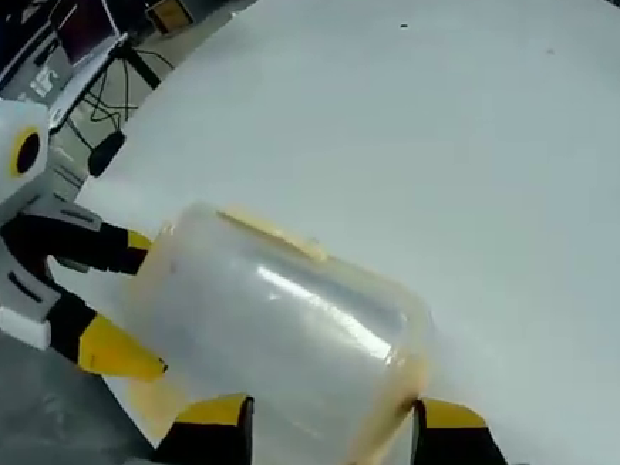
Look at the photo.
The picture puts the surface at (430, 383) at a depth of 0.159 m.
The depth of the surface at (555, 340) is 0.137 m.
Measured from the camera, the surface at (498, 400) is 0.137 m away.
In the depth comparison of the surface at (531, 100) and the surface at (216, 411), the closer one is the surface at (216, 411).
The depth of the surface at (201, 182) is 0.320 m.
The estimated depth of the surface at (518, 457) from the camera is 0.112 m.
